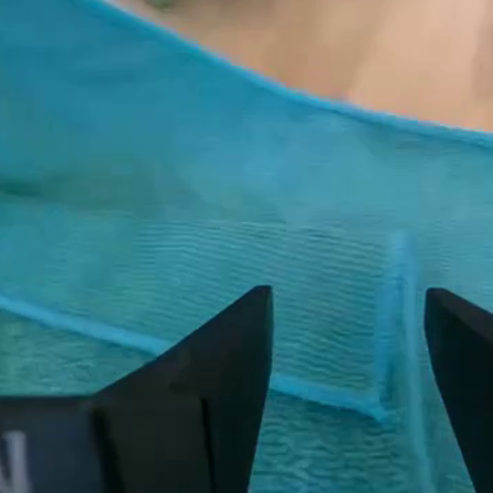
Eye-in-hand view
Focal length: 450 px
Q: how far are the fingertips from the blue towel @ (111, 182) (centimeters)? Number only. 11.5
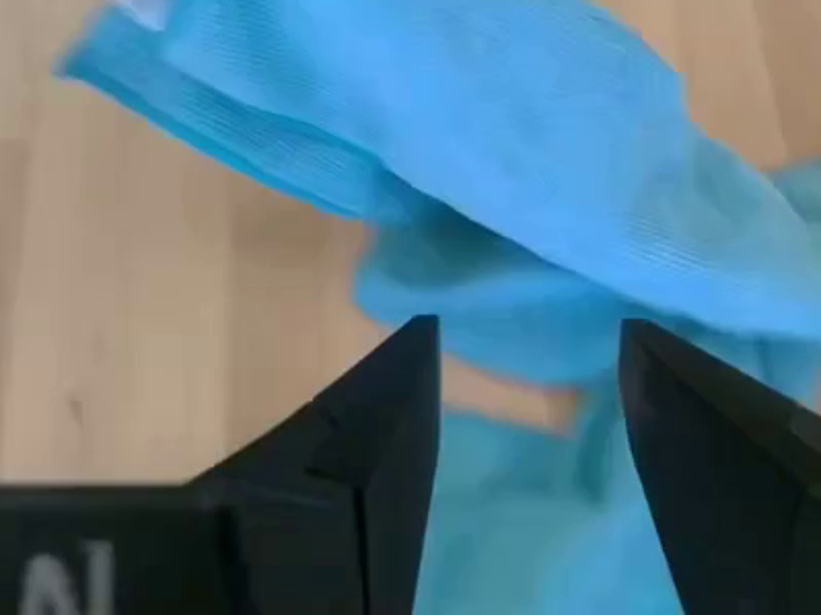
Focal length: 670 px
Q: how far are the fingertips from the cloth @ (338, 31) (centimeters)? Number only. 11.3
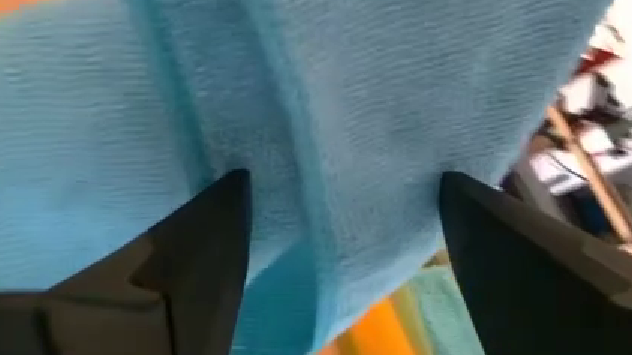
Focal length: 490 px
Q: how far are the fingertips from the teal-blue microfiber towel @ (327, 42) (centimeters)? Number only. 3.7
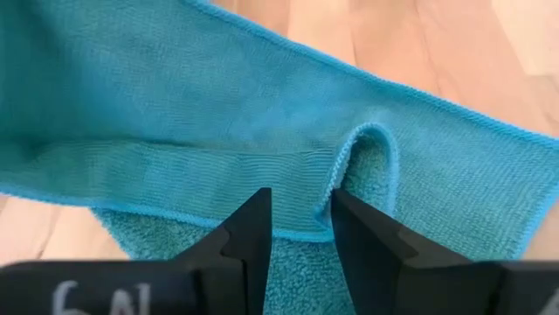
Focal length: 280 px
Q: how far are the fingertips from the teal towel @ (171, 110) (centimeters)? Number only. 9.7
